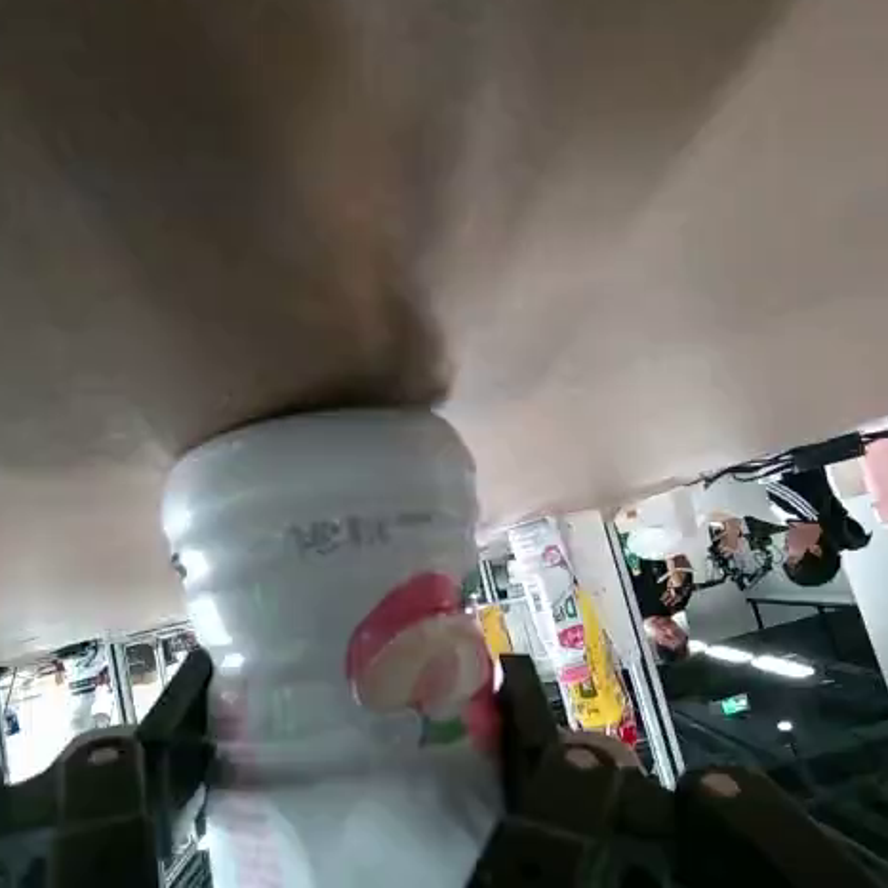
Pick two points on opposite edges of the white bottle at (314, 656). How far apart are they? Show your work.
Physical size: about 4.3 cm
Endpoints: (216, 666), (482, 640)
Size in the image = sqrt((482 - 216)^2 + (666 - 640)^2) = 267 px
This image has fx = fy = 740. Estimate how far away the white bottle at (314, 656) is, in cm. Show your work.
Distance from the camera = focal length * physical size / size in the image = 740 * 4.3 / 267 = 11.9 cm
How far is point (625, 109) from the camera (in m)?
0.062
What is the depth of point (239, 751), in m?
0.113
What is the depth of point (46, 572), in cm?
26.1
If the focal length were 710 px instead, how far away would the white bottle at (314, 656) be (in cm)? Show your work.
Distance from the camera = focal length * physical size / size in the image = 710 * 4.3 / 267 = 11.4 cm
